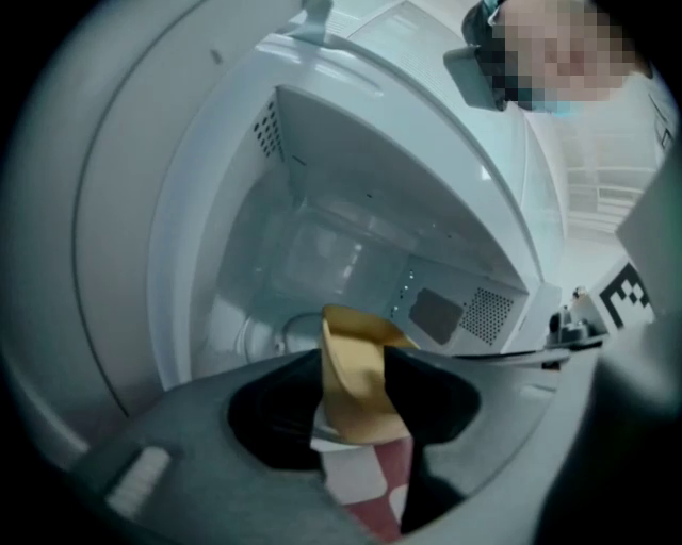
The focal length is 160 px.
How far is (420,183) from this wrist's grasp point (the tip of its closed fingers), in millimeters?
110

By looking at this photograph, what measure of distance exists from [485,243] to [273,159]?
156 millimetres

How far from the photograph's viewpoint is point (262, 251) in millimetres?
237

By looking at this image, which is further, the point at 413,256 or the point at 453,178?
the point at 413,256

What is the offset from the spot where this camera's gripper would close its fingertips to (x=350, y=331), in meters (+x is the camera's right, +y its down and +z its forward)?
(-0.002, 0.014, 0.060)

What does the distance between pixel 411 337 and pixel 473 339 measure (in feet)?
0.413

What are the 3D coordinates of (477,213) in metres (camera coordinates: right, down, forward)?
(0.074, -0.032, 0.071)

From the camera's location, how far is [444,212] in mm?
91

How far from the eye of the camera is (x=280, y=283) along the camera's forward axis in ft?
0.983

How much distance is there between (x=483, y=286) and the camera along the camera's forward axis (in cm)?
20.3

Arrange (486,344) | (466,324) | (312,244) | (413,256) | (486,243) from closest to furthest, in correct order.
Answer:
(486,243)
(486,344)
(466,324)
(312,244)
(413,256)

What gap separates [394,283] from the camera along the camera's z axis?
38.3 centimetres

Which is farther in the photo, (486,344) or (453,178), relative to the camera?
(486,344)

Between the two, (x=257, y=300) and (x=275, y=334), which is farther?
(x=257, y=300)

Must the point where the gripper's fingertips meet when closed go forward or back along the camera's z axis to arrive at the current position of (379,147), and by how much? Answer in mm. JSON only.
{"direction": "back", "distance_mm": 51}

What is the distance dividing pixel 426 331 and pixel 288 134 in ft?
1.101

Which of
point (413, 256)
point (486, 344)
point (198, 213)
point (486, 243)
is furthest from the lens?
point (413, 256)

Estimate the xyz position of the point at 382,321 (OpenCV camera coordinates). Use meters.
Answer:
(0.044, 0.060, 0.181)

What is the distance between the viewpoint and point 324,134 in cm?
6.2

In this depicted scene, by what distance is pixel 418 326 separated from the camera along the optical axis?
29.7 cm

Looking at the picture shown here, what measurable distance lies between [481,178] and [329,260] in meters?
0.281

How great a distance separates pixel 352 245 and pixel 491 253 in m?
0.249

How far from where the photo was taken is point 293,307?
27.0 cm

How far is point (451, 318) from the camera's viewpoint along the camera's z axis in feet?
0.782

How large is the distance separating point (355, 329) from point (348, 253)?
0.189 meters

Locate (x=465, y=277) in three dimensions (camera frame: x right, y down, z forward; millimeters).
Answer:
(208, 11, 238)

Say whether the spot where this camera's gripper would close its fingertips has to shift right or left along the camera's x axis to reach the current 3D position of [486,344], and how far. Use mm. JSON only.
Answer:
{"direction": "right", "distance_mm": 190}
